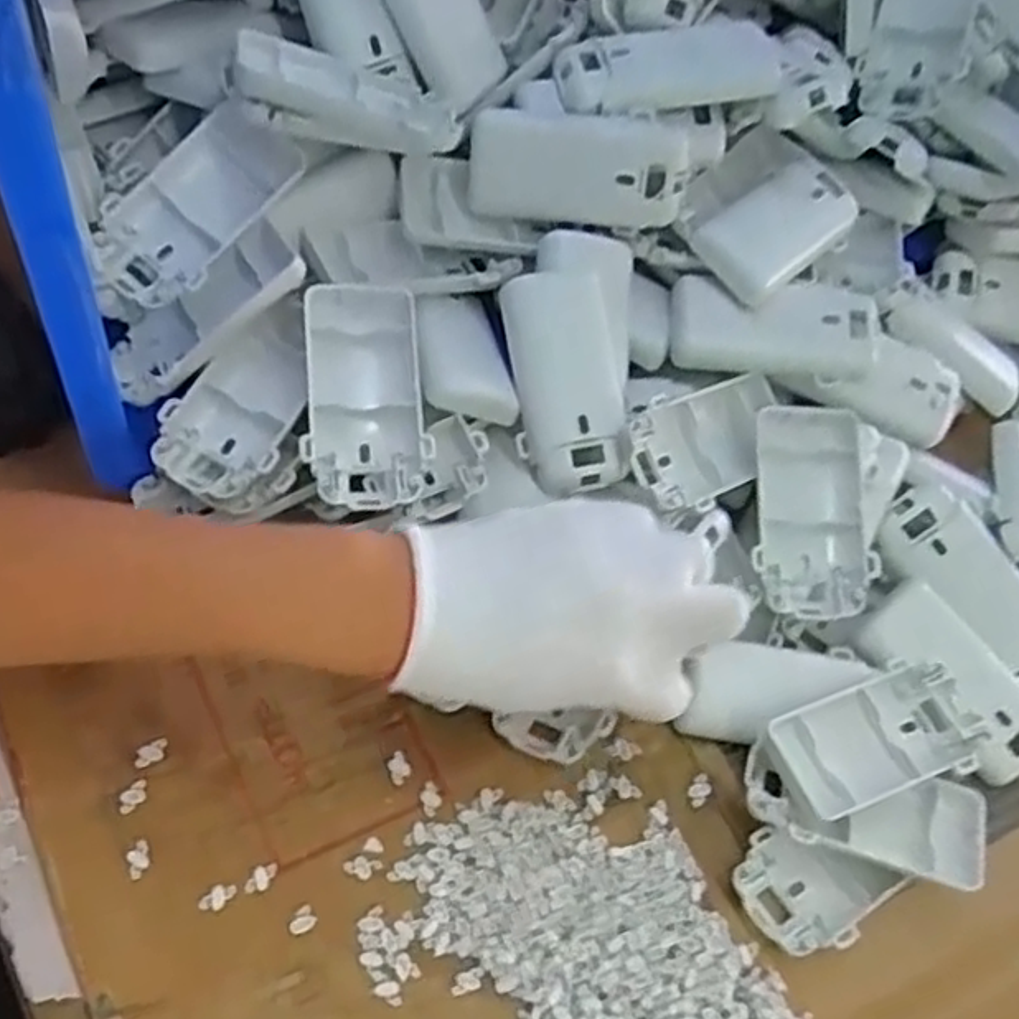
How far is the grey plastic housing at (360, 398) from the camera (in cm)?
42.2
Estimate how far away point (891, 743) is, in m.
0.416
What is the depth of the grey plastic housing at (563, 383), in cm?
43.9
